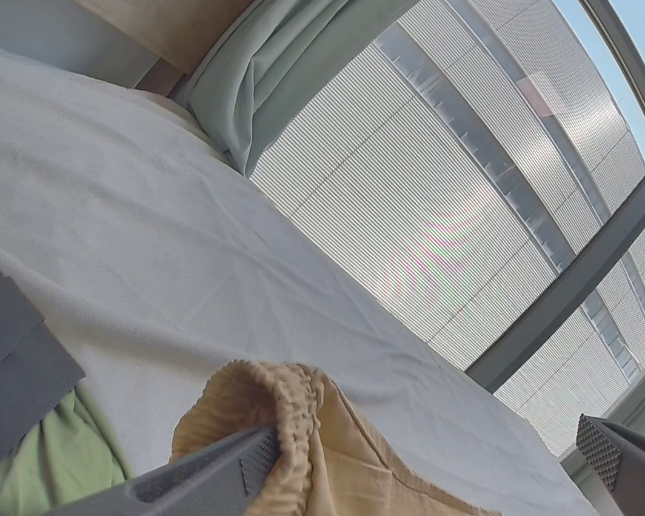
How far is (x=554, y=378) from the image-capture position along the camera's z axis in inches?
46.83

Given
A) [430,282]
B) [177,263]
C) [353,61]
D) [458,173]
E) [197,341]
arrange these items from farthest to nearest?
[430,282] → [458,173] → [353,61] → [177,263] → [197,341]

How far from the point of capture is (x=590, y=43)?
35.84 inches

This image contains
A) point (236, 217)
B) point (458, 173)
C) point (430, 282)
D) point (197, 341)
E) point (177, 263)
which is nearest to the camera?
point (197, 341)

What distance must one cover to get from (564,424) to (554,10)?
6.932ft

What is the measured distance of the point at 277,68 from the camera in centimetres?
83.4

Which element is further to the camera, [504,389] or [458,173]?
[504,389]

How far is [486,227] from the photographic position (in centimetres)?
109.9

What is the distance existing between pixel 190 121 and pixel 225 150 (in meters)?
0.126

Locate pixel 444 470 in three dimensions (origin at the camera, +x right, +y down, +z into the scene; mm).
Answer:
(159, 314, 379)

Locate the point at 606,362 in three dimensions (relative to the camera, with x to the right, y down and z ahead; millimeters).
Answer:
(1481, 580, 1170)

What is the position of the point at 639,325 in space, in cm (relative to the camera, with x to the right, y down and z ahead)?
(170.5, 38.4, 112.3)

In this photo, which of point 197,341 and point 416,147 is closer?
point 197,341

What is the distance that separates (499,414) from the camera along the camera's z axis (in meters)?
0.929

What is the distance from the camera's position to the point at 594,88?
0.938m

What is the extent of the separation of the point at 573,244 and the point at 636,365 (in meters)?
1.008

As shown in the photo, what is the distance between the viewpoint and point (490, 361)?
123.5cm

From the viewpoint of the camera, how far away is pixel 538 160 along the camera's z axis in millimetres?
1026

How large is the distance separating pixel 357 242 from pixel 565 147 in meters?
0.969

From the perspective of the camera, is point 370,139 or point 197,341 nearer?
point 197,341

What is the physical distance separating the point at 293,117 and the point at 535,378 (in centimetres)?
149.1

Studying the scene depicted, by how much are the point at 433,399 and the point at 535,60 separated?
1283mm

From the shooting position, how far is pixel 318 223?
3.538 ft
